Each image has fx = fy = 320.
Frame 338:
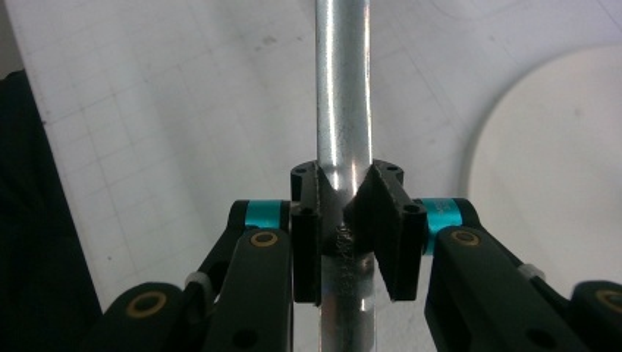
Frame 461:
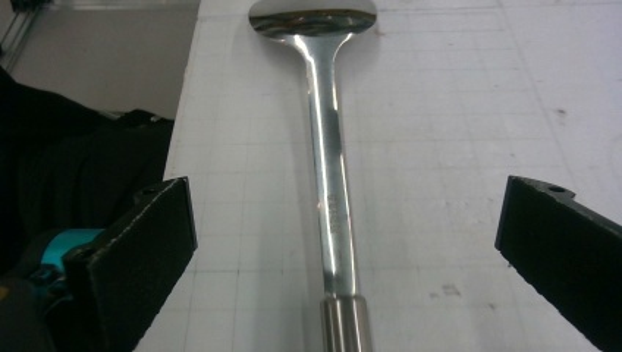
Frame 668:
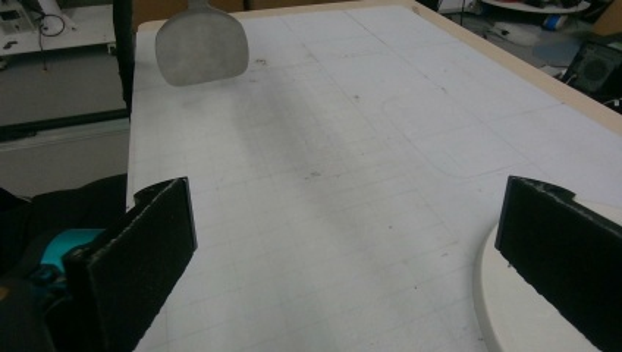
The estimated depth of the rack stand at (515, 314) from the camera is 19.7 cm.
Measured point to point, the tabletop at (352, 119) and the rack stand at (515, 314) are 23.7 cm apart.
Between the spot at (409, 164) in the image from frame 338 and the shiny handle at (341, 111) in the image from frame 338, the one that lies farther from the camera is the spot at (409, 164) in the image from frame 338.
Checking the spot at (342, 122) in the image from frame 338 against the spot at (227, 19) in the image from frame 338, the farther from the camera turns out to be the spot at (227, 19) in the image from frame 338.
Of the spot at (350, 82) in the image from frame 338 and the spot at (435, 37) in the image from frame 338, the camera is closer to the spot at (350, 82) in the image from frame 338.
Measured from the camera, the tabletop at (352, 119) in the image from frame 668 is 36.1 cm away.
